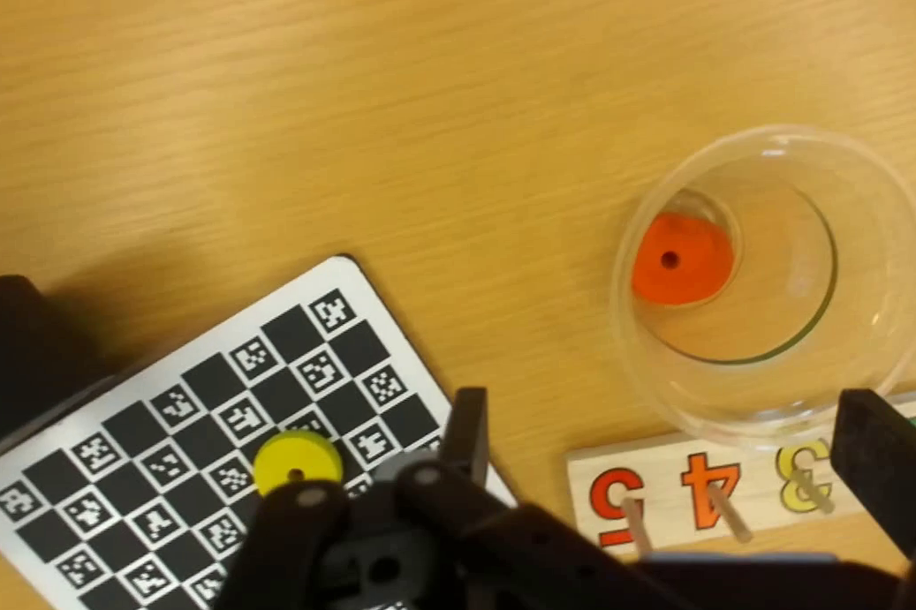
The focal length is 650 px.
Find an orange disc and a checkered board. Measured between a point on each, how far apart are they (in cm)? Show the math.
Orange disc: at (685, 254), depth ~ 27.7 cm
Checkered board: at (117, 501), depth ~ 28.6 cm
Offset across the image ~ 27.1 cm
Depth offset = 28.6 - 27.7 = 0.9 cm
Straight-line distance = sqrt(offset across the image**2 + depth offset**2) = sqrt(27.1**2 + 0.9**2) = 27.1 cm
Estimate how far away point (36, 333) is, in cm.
22.8
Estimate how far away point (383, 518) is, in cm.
11.0
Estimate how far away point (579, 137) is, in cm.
27.6
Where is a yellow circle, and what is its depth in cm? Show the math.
Location: (297, 455)
Edge pixels: (253, 467), (337, 452)
Size in pixels = sqrt((337 - 253)**2 + (467 - 452)**2) = 85 px
Physical size ~ 3.5 cm
Depth = focal length * physical size / size in pixels = 650 * 3.5 / 85 = 26.8 cm
